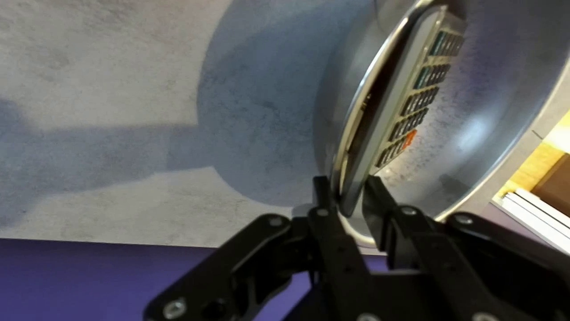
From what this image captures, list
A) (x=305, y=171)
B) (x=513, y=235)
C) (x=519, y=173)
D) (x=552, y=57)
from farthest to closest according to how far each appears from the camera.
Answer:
(x=519, y=173)
(x=305, y=171)
(x=552, y=57)
(x=513, y=235)

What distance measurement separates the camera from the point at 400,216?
0.12m

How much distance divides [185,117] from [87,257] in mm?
115

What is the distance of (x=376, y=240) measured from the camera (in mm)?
145

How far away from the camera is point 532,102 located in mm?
205

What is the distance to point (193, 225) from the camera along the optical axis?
0.803 feet

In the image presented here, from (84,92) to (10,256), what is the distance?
0.360 feet

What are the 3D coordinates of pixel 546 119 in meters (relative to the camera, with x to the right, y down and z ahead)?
(0.326, -0.054, 0.412)

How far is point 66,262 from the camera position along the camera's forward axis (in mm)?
205

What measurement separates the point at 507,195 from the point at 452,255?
3.18 metres

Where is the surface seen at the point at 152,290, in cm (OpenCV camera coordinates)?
(-9.4, 8.9, 22.8)

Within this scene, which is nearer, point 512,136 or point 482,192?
point 512,136

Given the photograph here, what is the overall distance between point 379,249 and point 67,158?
168mm

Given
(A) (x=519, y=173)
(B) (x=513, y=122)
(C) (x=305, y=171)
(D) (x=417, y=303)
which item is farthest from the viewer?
(A) (x=519, y=173)

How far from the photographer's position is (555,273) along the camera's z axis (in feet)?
0.30

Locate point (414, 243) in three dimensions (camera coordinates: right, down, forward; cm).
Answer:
(3.9, 2.5, 10.0)

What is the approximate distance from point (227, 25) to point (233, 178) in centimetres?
10.5

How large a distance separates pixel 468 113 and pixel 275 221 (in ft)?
0.61

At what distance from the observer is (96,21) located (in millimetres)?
150

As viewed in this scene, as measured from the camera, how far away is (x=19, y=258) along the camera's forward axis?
19.1cm

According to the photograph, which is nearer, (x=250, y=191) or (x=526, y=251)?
(x=526, y=251)

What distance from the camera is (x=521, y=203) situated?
2.65 meters

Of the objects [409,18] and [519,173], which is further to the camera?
[519,173]
